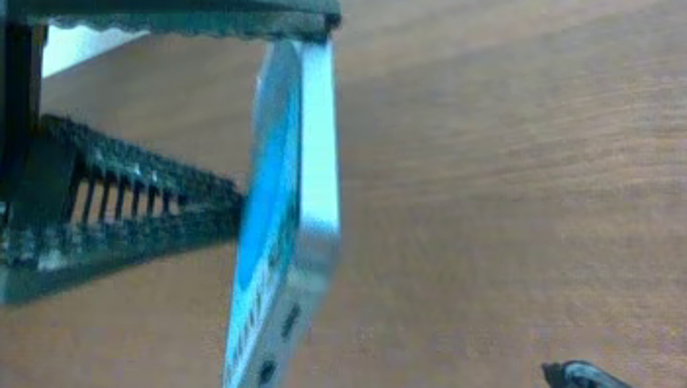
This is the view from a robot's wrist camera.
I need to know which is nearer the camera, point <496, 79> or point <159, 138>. point <496, 79>
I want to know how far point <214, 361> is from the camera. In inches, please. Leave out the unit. 16.2
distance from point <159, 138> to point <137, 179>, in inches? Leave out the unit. 15.6
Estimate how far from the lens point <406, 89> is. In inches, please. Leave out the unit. 17.1
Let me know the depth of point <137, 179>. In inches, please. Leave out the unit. 7.8
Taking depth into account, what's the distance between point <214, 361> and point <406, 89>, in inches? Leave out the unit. 8.7
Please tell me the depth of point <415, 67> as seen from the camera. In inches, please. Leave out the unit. 17.2
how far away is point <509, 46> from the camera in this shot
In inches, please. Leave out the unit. 15.9
